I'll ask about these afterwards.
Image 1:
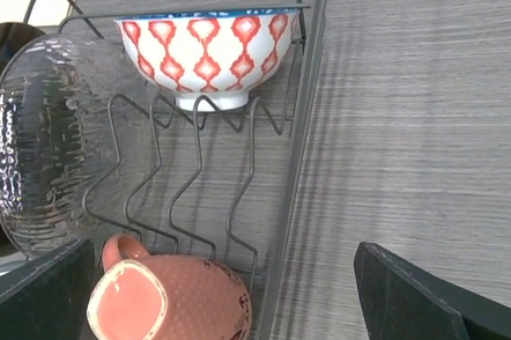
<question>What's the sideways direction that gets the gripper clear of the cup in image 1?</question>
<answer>right</answer>
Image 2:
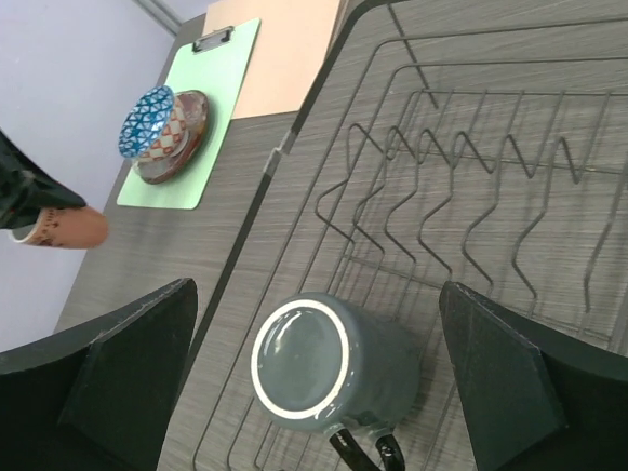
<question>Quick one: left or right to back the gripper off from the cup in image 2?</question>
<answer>right</answer>
